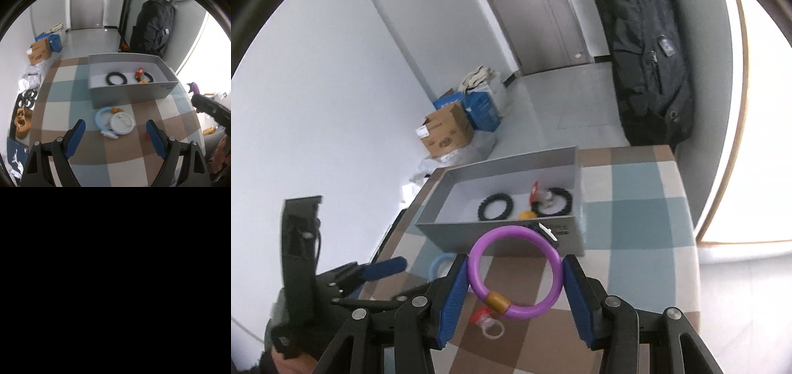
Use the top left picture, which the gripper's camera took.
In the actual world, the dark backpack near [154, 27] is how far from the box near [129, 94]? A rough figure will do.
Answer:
39 cm
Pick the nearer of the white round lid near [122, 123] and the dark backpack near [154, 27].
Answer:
The white round lid
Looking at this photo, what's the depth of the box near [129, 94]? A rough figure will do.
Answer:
15 cm
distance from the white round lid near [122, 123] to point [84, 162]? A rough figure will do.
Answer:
10 cm
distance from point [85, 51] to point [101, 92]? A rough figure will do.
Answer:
114 cm
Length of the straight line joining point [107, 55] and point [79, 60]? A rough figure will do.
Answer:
12 cm
